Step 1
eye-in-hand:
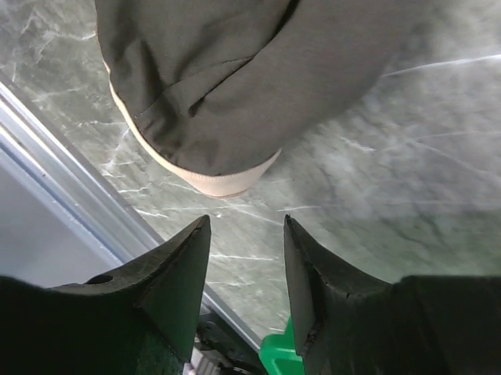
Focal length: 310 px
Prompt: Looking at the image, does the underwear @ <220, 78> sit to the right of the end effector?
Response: No

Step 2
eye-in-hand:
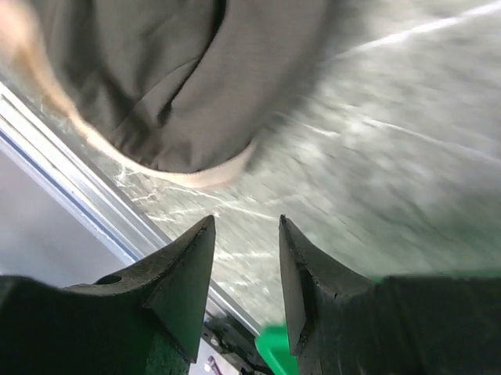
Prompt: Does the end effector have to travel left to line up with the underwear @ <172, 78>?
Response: Yes

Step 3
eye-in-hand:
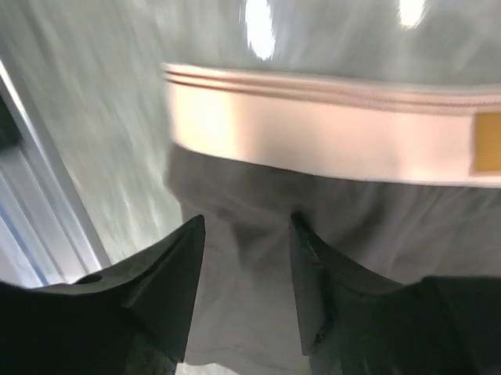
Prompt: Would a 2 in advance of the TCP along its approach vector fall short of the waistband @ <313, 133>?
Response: No

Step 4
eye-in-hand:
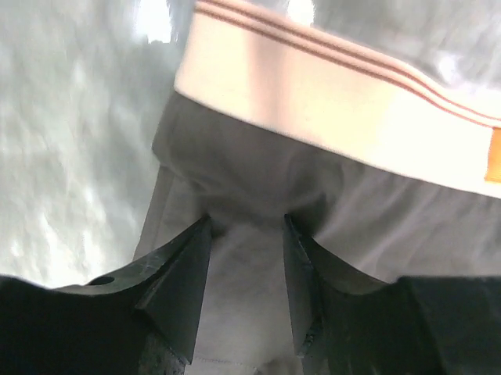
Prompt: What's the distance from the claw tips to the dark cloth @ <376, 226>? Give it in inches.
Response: 2.5 in

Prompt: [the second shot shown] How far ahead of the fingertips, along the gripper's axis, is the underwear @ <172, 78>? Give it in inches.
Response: 2.3 in

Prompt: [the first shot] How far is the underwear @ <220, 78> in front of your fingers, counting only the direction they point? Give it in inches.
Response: 1.6 in

